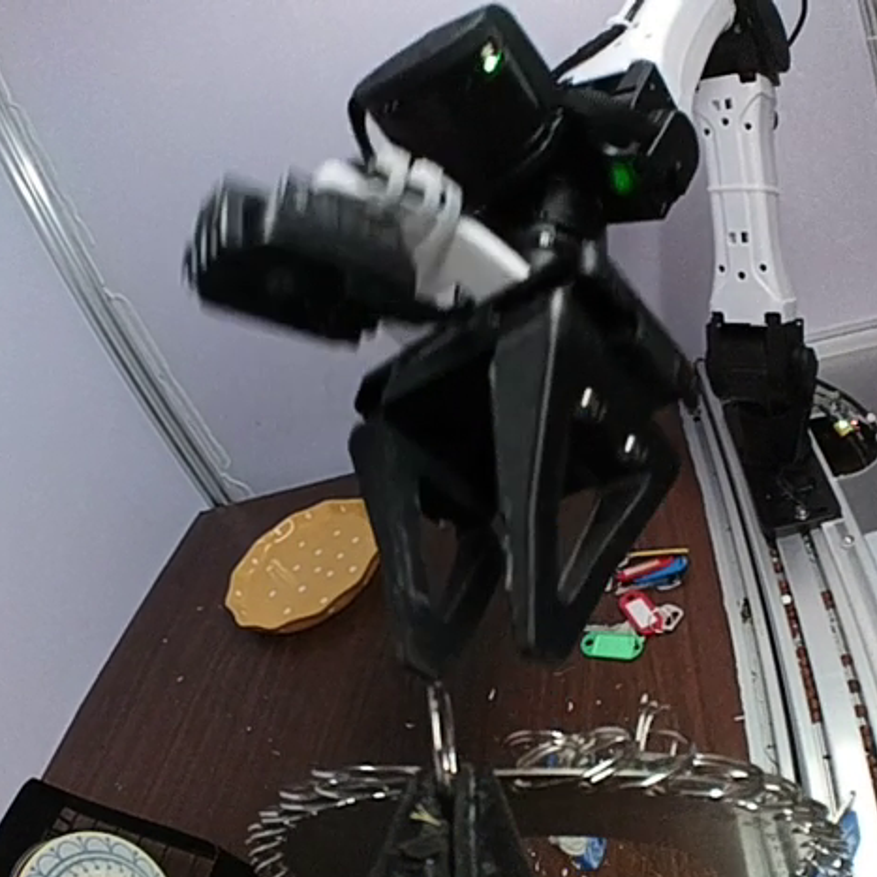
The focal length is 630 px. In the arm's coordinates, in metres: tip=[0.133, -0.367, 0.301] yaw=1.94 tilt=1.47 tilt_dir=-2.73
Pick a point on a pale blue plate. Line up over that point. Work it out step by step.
Pale blue plate: at (77, 864)
Spot straight below the gripper: below the image
Error right in the image ≈ -0.379 m
Error up in the image ≈ 0.090 m
Image right, in the arm's axes = (cos(yaw), sin(yaw)) = (cos(1.94), sin(1.94)) = (-0.361, 0.933)
Image up, in the arm's axes = (-sin(yaw), cos(yaw)) = (-0.933, -0.361)
Move = error right × image right + error up × image up = -0.379 × (-0.361, 0.933) + 0.090 × (-0.933, -0.361) = (0.053, -0.386) m
Goal = tip + move = (0.133, -0.367) + (0.053, -0.386) = (0.186, -0.753) m
Length of the move = √(0.053² + (-0.386)²) = 0.390 m
Lined up already (within 0.02 m)? 0.390 ≥ 0.02, so no
